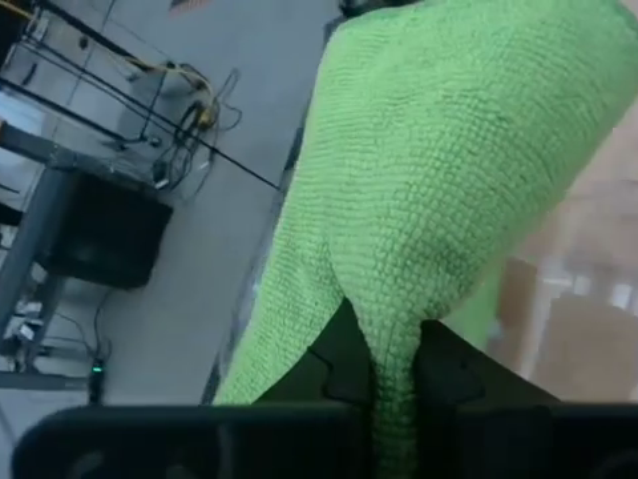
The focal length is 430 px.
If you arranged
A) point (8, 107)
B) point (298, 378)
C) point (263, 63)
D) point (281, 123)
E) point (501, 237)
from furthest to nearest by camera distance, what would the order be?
point (8, 107), point (263, 63), point (281, 123), point (501, 237), point (298, 378)

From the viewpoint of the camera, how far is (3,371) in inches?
85.87

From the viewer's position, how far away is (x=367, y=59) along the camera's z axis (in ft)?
0.484

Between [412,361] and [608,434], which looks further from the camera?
[412,361]

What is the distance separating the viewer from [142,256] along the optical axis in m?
2.290

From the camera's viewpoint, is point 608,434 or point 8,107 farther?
point 8,107

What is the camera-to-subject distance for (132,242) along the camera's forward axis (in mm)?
2240

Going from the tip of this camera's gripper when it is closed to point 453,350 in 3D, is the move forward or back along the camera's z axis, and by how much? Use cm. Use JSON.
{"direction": "back", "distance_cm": 3.5}

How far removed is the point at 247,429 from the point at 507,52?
103 millimetres

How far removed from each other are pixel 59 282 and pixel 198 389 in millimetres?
1143

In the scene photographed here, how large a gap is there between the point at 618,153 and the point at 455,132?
0.249m

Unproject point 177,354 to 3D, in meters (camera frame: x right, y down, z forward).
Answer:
(-0.640, 0.522, 1.975)

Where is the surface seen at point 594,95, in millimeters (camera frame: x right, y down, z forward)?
(65, -34, 98)

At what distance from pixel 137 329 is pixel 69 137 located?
4.562ft

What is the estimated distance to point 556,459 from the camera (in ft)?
0.118

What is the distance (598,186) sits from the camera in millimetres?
277

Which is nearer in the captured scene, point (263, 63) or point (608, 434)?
point (608, 434)

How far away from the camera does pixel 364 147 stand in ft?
0.395

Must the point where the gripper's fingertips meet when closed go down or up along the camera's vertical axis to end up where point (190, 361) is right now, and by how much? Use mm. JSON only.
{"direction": "down", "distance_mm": 512}

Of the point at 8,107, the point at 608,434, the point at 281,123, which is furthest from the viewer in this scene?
the point at 8,107

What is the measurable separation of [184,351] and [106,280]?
590 mm

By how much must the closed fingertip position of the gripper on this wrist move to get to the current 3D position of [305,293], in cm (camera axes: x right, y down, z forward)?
(-1.9, -0.5, 1.5)

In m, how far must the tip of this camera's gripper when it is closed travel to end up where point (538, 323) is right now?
0.215

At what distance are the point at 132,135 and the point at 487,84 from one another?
9.904 feet

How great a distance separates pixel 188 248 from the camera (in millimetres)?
2182

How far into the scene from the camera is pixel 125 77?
297.9 cm

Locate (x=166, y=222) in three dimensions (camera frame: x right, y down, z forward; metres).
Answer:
(-0.818, -0.089, 2.357)
